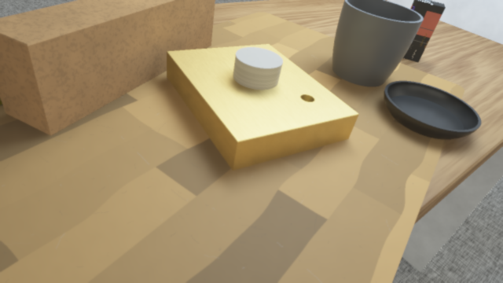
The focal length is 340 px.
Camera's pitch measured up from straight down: 53°
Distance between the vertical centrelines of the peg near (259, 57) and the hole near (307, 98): 2.3 inches
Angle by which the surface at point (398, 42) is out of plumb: 3°
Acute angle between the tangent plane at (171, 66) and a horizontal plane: 89°
